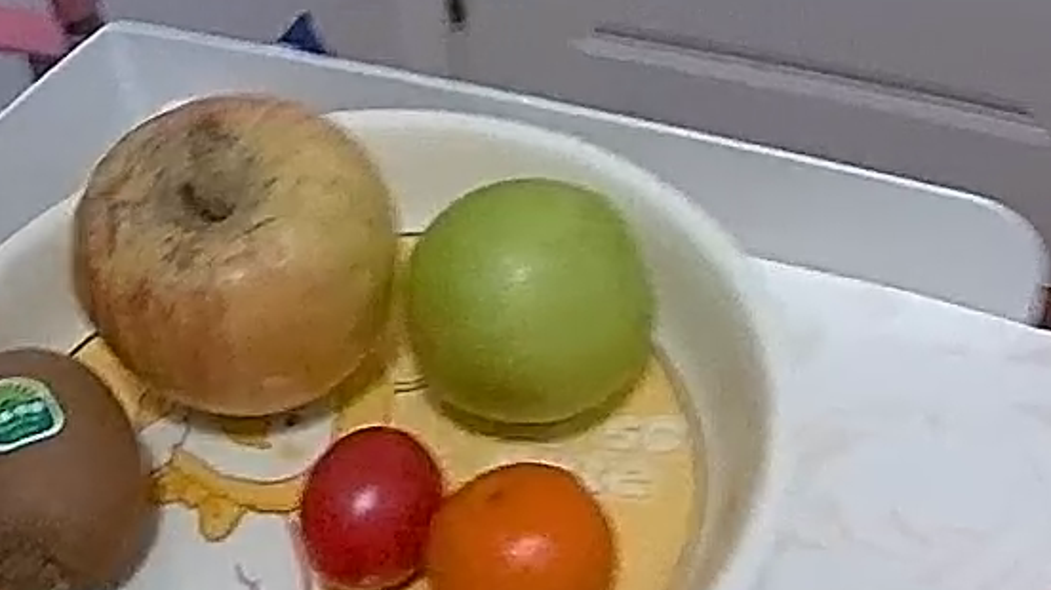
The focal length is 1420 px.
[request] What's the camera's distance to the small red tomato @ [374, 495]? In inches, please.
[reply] About 10.6 in.
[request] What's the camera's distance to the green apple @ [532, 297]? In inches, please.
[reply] About 11.4 in.
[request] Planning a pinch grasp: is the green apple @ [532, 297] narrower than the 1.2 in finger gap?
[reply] No.
